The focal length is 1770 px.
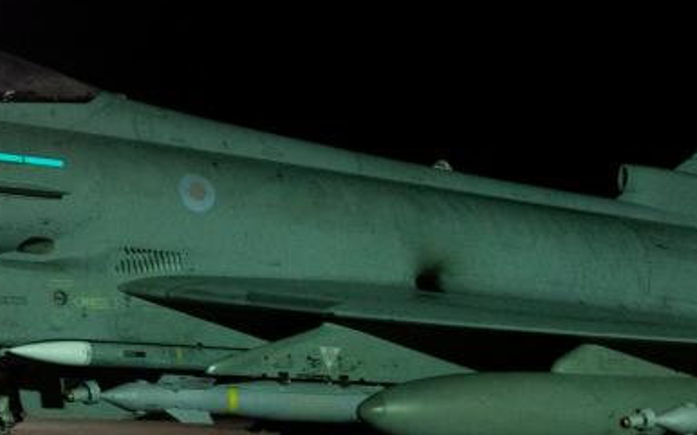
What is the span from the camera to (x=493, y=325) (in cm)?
1313

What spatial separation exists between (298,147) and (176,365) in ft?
7.75

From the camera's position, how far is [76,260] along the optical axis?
12.8 m

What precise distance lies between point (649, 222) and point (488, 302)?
2.21 metres

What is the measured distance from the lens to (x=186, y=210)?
13.3 meters

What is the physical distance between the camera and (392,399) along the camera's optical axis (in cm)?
1215

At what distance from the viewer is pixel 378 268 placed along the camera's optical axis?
1395cm

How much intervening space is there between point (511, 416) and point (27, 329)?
347 centimetres

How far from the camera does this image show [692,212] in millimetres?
15885

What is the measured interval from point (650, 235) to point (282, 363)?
4017mm

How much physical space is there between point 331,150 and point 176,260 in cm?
207

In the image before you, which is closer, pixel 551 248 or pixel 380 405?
pixel 380 405

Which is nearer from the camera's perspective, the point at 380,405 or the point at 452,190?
the point at 380,405

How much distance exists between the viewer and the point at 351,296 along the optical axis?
13339 millimetres

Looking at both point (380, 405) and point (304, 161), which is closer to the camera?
point (380, 405)

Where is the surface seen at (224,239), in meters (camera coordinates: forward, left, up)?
(13.42, 0.94, -0.16)

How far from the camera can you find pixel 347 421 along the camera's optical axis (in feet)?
41.9

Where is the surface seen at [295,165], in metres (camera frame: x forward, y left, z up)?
(14.27, 0.43, 0.42)

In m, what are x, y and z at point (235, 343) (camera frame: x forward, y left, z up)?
(13.13, 0.84, -0.94)

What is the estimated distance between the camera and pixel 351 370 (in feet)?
43.1

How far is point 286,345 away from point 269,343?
0.61ft
